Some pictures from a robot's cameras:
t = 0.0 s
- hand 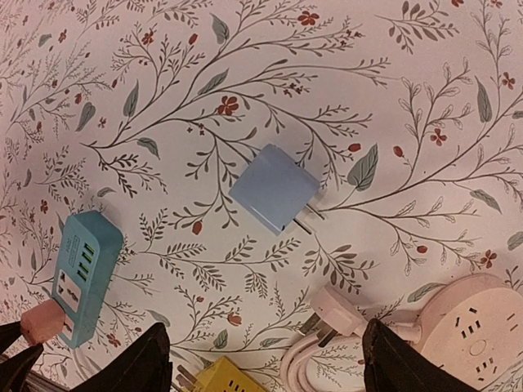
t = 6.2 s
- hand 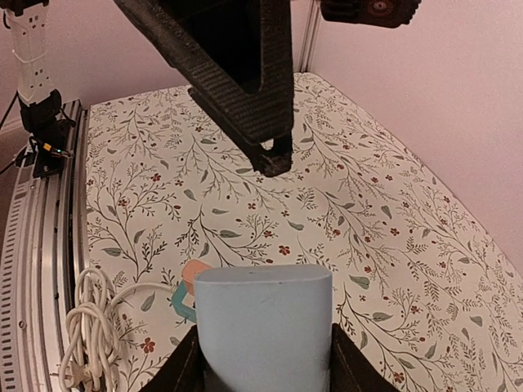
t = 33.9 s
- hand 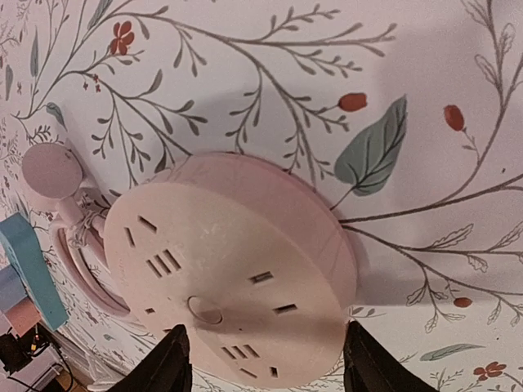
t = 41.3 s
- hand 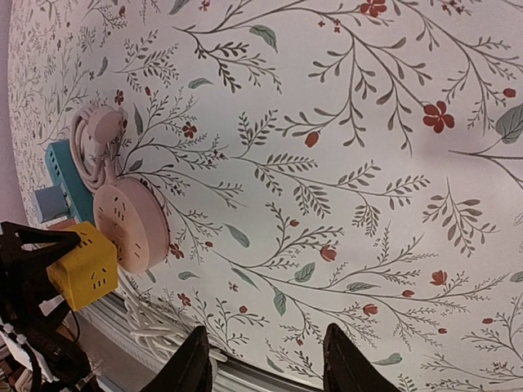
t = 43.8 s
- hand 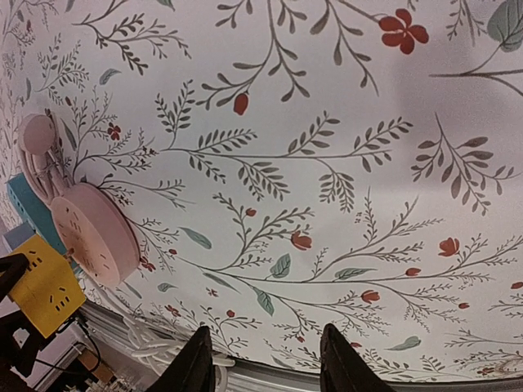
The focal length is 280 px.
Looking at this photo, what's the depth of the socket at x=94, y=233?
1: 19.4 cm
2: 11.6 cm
1
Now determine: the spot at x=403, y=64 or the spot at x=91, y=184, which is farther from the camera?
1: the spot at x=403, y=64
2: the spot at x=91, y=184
2
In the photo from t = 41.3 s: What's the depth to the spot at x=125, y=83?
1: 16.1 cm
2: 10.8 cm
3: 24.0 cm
3
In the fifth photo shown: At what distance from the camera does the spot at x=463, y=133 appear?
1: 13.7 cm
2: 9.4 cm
2
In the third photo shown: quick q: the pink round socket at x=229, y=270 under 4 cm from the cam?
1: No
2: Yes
1
